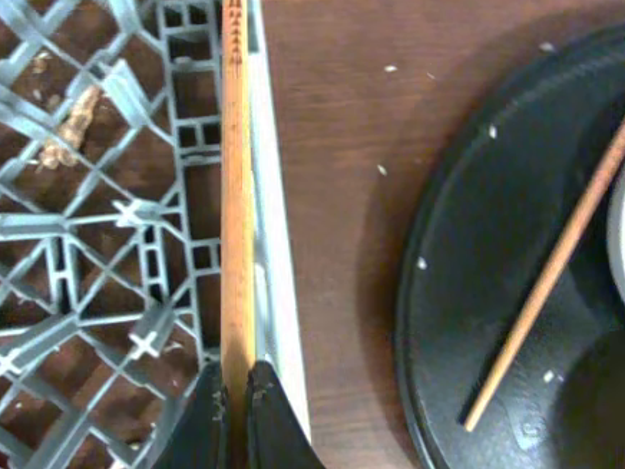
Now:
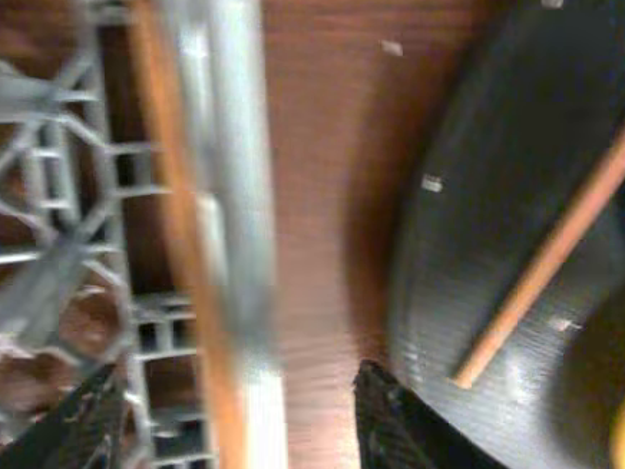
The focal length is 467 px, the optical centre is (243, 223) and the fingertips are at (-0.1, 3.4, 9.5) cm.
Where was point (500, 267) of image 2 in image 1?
[489, 327]
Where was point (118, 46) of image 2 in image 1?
[195, 178]
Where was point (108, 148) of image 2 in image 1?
[188, 243]
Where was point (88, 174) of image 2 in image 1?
[174, 261]
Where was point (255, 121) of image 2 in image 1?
[285, 222]
